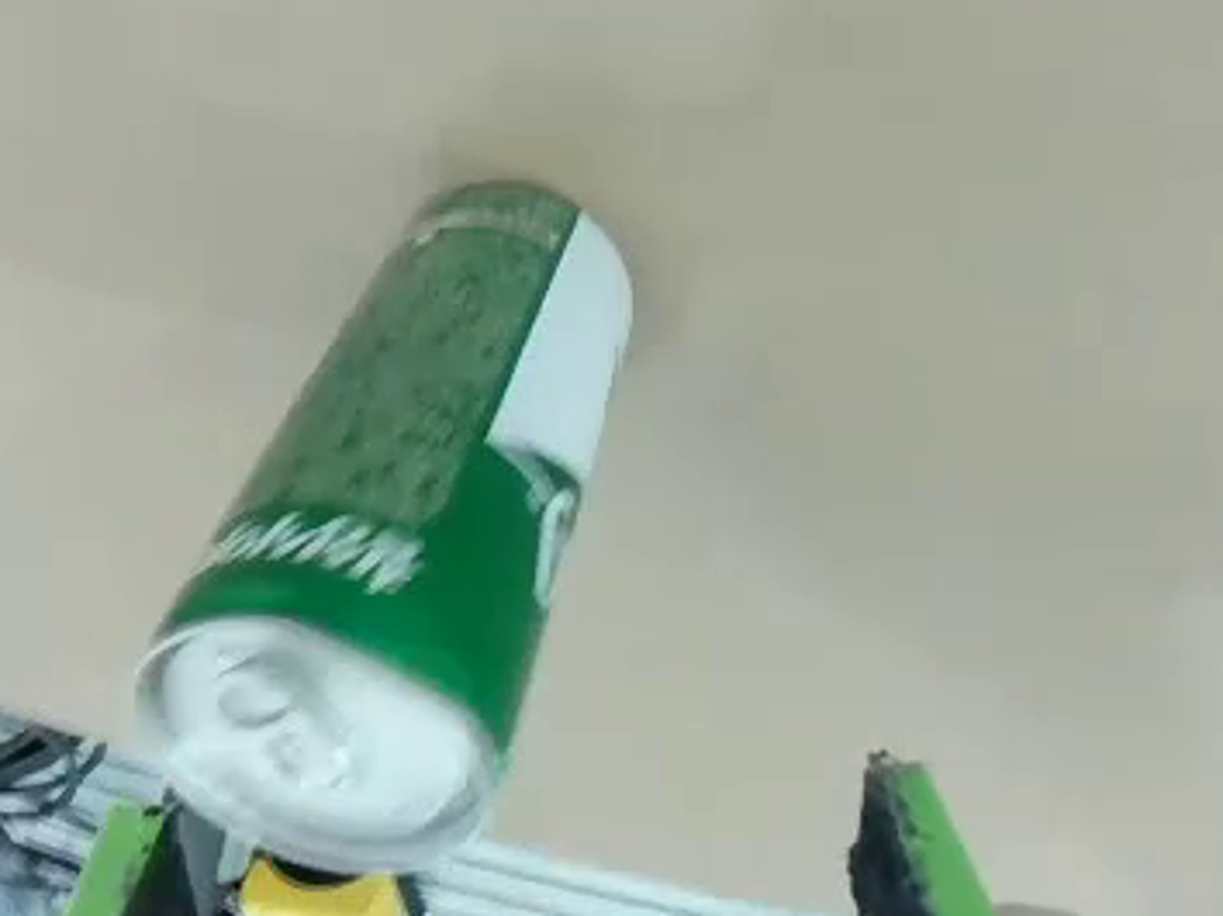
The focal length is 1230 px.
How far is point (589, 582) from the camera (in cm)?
31.8
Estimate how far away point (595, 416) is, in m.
0.222
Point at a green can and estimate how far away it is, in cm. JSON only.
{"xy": [336, 665], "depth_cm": 15.2}
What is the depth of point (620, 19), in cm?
22.6
